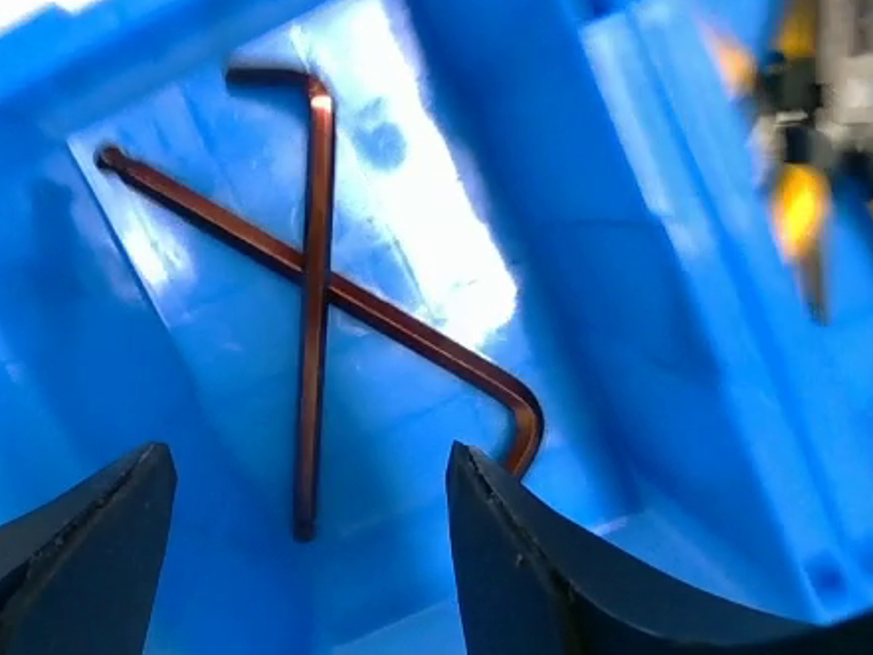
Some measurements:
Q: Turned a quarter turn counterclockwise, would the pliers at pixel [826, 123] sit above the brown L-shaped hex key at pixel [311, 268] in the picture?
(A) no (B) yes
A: (B)
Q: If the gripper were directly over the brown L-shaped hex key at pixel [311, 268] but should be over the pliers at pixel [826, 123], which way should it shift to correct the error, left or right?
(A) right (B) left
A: (A)
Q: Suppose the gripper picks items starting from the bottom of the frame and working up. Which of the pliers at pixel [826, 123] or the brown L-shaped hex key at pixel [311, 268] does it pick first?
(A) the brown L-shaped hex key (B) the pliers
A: (A)
